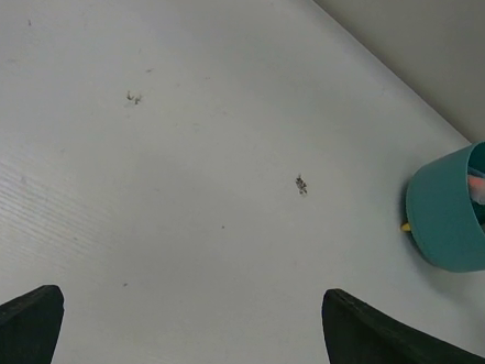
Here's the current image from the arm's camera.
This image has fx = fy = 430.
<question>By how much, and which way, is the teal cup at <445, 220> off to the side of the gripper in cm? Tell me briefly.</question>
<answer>Around 27 centimetres right.</answer>
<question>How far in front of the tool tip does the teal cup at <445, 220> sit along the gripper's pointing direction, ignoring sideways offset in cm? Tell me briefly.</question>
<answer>25 centimetres forward.</answer>
